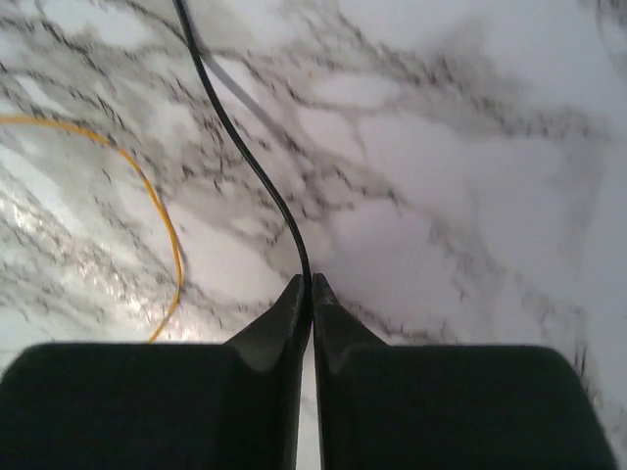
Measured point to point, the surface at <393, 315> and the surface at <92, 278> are twelve centimetres apart.
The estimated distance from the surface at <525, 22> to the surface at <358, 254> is ten centimetres.
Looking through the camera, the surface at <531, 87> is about fourteen centimetres away.
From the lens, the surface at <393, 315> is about sixteen centimetres away.
